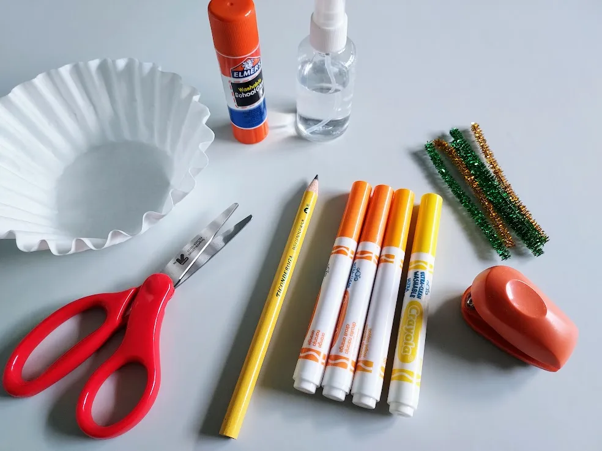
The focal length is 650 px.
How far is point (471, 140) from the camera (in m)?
0.452
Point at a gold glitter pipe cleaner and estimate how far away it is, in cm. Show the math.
Pixel: (502, 177)
Endpoints: (470, 124), (546, 241)
Span in the image = sqrt((546 - 470)^2 + (241 - 124)^2) = 140 px
Real span ≈ 9.1 cm
Distance from the camera = focal length * real span / span in the image = 650 * 9.1 / 140 = 42.2 cm
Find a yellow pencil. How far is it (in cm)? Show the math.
Pixel: (269, 316)
Endpoints: (227, 436), (317, 175)
Span in the image = sqrt((317 - 227)^2 + (436 - 175)^2) = 276 px
Real span ≈ 15.6 cm
Distance from the camera = focal length * real span / span in the image = 650 * 15.6 / 276 = 36.7 cm
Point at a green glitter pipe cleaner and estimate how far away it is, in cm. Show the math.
Pixel: (497, 194)
Endpoints: (449, 131), (541, 253)
Span in the image = sqrt((541 - 449)^2 + (253 - 131)^2) = 153 px
Real span ≈ 9.8 cm
Distance from the camera = focal length * real span / span in the image = 650 * 9.8 / 153 = 41.6 cm
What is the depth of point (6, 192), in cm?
41.1
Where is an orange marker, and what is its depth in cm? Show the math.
Pixel: (382, 305)
Endpoints: (362, 406), (404, 189)
Span in the image = sqrt((404 - 362)^2 + (406 - 189)^2) = 221 px
Real span ≈ 12.4 cm
Distance from the camera = focal length * real span / span in the image = 650 * 12.4 / 221 = 36.5 cm
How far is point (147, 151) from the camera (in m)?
0.444
